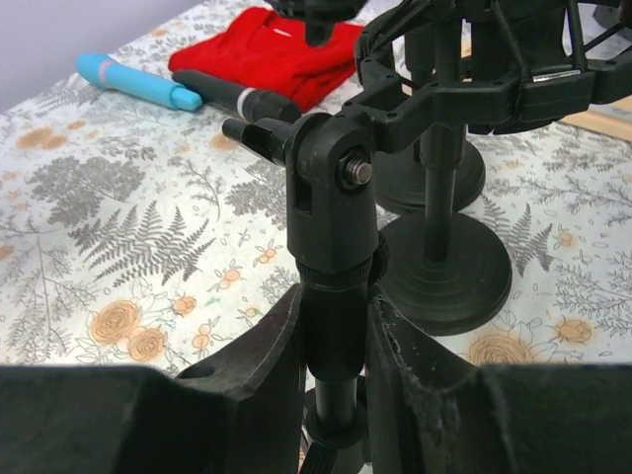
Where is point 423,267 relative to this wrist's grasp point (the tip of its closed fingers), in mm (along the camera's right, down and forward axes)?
(71, 2, 158)

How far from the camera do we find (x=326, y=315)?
11.6 centimetres

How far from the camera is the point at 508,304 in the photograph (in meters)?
0.294

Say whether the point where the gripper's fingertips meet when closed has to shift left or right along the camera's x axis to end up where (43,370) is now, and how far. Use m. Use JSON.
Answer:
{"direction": "left", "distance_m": 0.029}

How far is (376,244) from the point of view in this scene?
113mm

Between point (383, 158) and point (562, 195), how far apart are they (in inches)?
6.20

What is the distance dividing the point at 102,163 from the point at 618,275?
52.0cm

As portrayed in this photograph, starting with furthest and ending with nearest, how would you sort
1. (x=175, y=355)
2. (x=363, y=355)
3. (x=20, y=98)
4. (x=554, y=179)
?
(x=20, y=98) > (x=554, y=179) > (x=175, y=355) > (x=363, y=355)

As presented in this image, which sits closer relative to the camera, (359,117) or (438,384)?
(438,384)

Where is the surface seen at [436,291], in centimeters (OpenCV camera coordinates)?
(8.4, 3.8, 29.3)

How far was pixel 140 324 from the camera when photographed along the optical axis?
340 mm

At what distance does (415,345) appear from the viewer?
8.9 cm

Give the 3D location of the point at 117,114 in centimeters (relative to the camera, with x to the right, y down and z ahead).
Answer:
(-26.3, -16.3, 57.8)

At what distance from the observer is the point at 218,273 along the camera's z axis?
36.1 cm

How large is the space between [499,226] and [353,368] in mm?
261

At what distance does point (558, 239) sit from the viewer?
32.2cm

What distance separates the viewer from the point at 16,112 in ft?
2.082

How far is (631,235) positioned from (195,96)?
476 millimetres

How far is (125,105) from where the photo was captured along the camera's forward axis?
0.591 m

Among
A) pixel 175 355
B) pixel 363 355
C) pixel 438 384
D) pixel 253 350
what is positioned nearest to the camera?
pixel 438 384

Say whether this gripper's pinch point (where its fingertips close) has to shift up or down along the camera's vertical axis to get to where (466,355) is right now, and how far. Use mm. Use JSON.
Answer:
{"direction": "down", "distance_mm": 58}

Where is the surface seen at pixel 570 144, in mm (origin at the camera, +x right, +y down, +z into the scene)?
(241, -88, 391)

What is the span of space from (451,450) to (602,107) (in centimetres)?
45.4

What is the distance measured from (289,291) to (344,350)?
25mm

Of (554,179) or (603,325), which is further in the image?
(554,179)

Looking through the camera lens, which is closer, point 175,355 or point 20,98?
point 175,355

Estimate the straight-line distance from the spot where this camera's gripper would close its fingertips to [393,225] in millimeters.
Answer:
205
